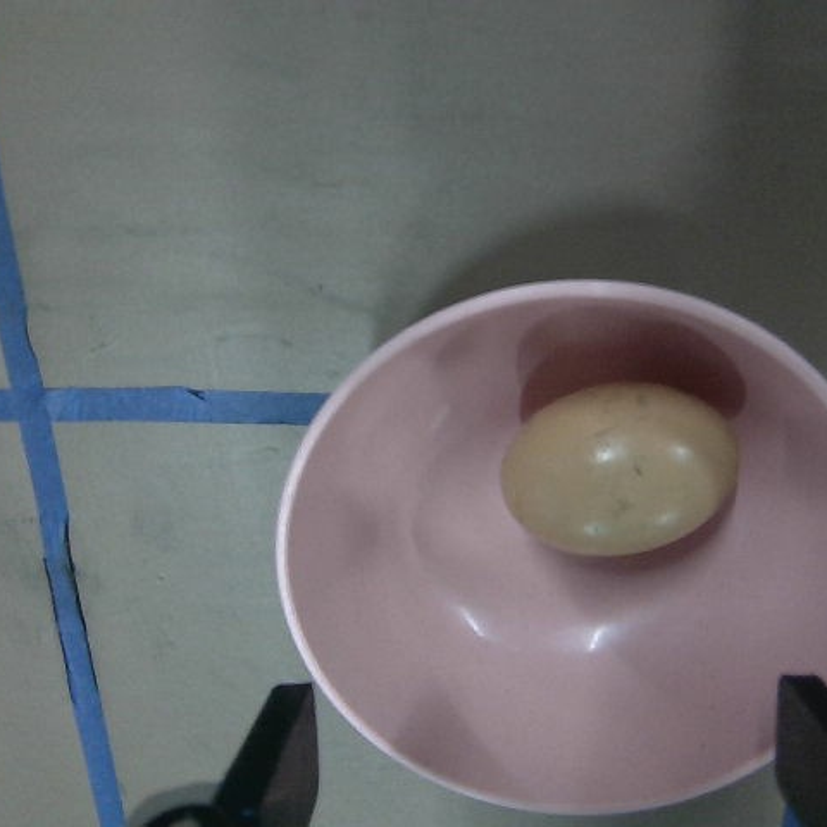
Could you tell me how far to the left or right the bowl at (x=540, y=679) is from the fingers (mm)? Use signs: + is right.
5
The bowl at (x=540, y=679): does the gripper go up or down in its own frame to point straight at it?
down
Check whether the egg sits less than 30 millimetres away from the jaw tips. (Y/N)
N.
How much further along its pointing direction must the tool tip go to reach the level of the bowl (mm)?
62
